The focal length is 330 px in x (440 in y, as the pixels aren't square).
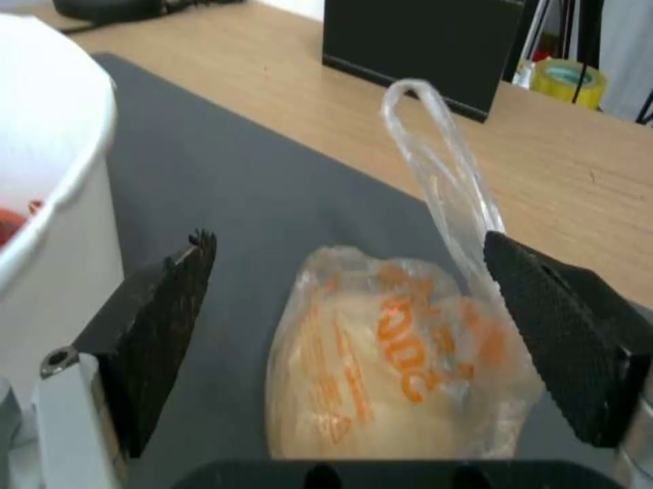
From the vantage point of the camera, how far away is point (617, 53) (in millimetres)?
1993

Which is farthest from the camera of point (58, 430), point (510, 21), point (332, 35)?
point (332, 35)

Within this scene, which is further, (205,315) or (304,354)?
(205,315)

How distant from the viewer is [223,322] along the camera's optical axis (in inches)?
7.00

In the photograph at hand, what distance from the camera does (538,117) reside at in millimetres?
357

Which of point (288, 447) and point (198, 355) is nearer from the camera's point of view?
point (288, 447)

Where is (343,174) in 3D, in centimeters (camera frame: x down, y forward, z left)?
(-4.2, 26.2, -1.2)

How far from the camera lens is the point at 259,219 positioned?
0.224 meters

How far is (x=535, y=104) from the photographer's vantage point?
1.234 ft

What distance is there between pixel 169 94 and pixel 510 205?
1.013 ft

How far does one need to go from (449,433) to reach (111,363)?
9.8 cm

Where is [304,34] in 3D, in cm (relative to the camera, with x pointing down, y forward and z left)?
(-21.3, 44.4, 3.2)

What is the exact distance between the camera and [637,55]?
6.414 feet

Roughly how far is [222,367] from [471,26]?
318 millimetres

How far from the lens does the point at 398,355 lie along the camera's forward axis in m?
0.113

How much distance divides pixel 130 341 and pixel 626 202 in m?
0.365

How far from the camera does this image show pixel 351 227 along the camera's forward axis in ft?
0.747

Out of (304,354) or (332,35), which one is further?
(332,35)

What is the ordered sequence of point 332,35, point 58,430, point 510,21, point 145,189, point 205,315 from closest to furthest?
point 58,430, point 205,315, point 145,189, point 510,21, point 332,35

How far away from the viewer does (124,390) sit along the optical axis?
75 mm

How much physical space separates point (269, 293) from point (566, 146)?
31.8cm

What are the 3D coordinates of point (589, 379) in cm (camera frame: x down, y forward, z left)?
(2.4, 7.7, -6.1)

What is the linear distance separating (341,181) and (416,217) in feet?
0.199
